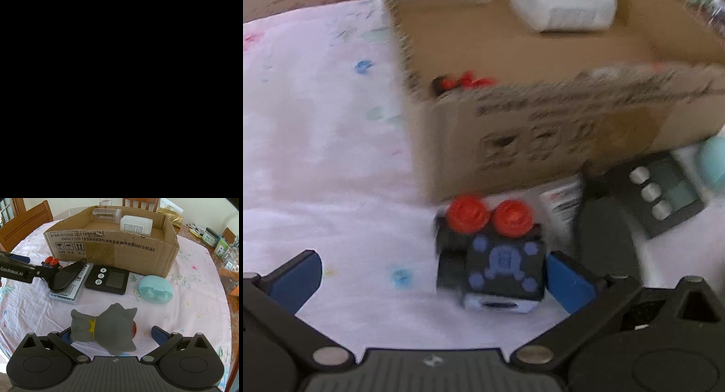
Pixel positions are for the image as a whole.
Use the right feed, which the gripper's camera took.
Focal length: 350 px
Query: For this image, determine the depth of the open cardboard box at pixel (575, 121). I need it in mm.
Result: The open cardboard box at pixel (575, 121) sits about 166mm away.
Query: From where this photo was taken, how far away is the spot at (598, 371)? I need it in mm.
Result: 57mm or so.
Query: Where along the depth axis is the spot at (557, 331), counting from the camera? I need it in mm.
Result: Looks like 73mm.
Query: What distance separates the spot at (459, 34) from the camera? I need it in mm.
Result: 269mm, roughly.
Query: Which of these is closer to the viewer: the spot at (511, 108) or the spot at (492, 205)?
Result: Closer: the spot at (511, 108)
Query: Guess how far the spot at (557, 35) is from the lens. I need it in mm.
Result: Roughly 280mm from the viewpoint.
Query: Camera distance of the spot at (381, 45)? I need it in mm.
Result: Estimated at 272mm.
